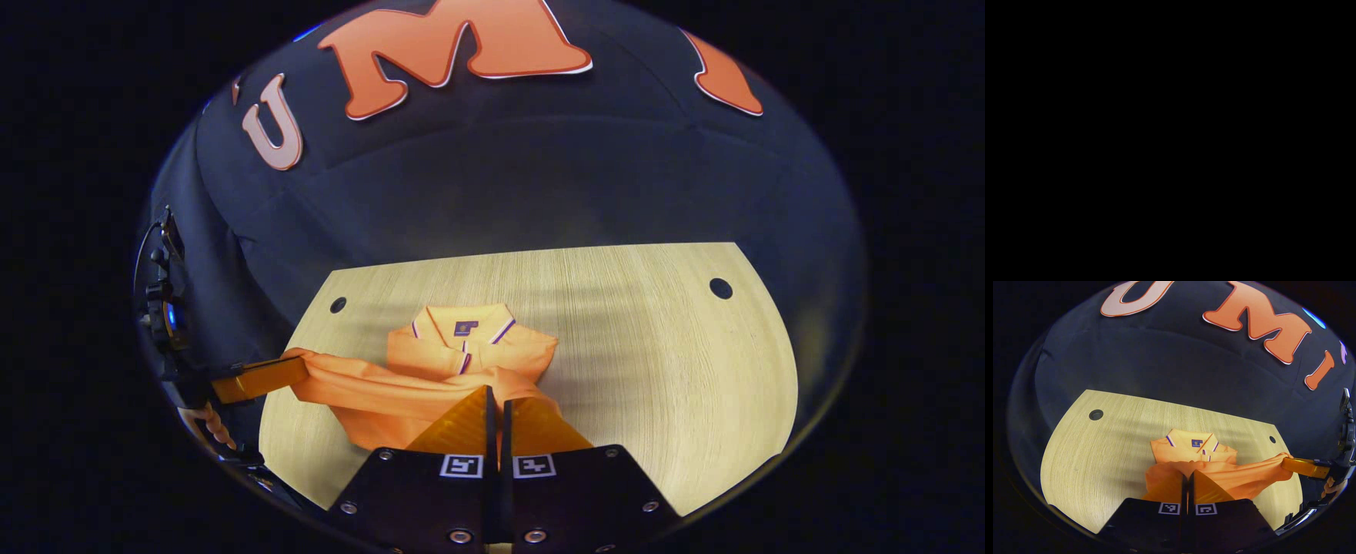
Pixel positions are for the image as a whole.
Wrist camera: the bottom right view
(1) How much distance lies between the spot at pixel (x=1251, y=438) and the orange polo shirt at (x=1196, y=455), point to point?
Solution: It's about 314 mm.
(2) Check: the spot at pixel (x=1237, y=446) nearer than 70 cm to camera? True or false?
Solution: true
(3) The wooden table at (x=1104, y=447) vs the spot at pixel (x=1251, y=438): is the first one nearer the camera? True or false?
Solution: true
